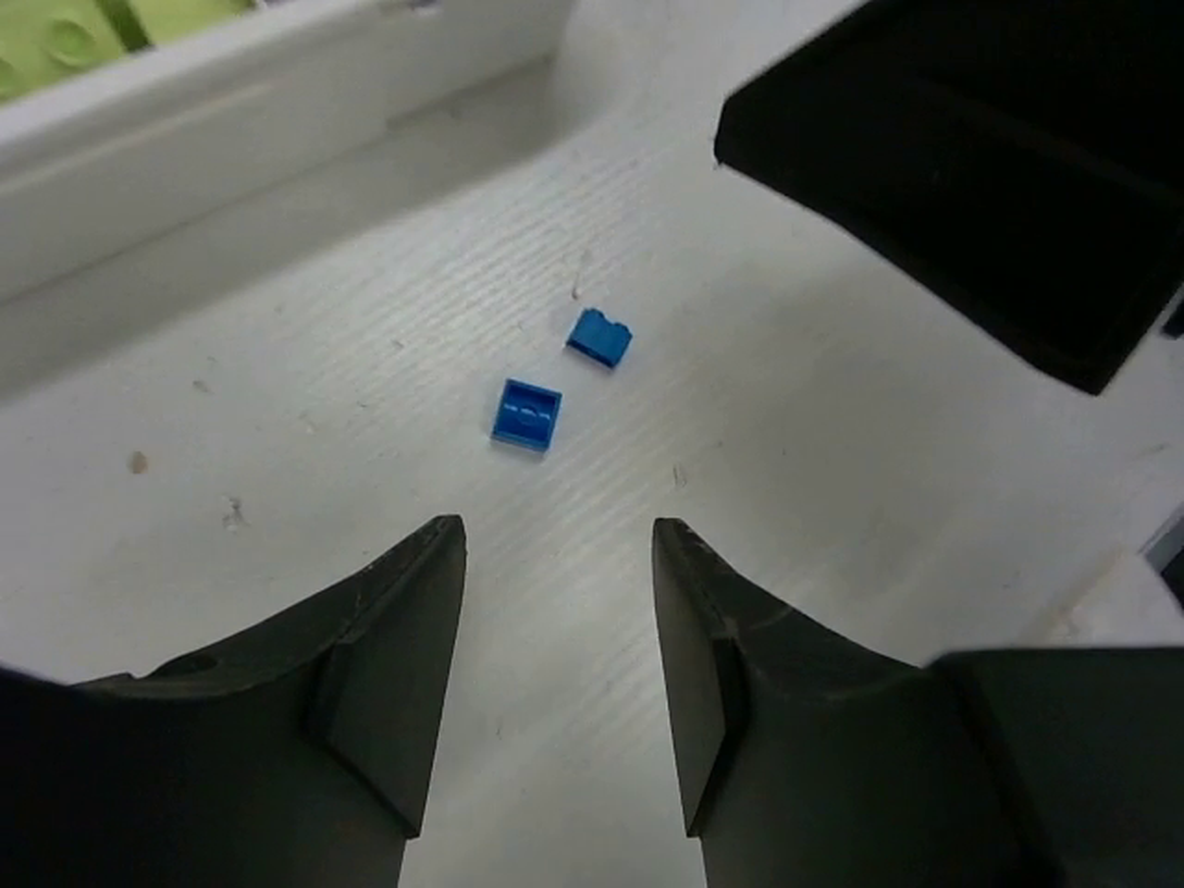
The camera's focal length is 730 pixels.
[INFO] the tiny blue cube located at (528, 411) width (real): 0.6 inches.
[INFO] the tiny blue cube located at (528, 411) depth (from camera): 7.8 inches.
